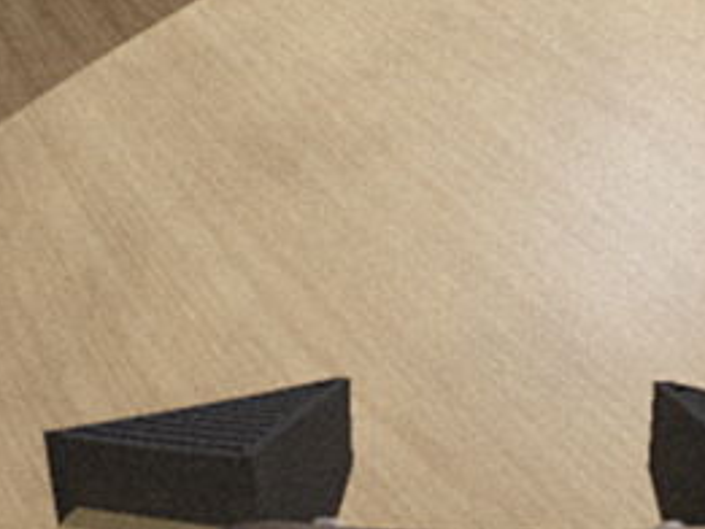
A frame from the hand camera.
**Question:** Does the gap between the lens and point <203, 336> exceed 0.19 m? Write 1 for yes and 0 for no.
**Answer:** 1

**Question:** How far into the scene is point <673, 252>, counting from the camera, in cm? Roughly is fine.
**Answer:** About 24 cm from the camera.

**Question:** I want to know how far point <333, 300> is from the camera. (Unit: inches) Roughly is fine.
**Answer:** About 10 in from the camera.

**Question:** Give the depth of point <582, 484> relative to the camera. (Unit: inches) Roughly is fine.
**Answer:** Estimated at 8 in.

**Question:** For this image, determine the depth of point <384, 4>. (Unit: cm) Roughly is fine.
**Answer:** The depth is 31 cm.

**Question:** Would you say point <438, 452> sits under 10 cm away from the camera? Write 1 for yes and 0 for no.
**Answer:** 0

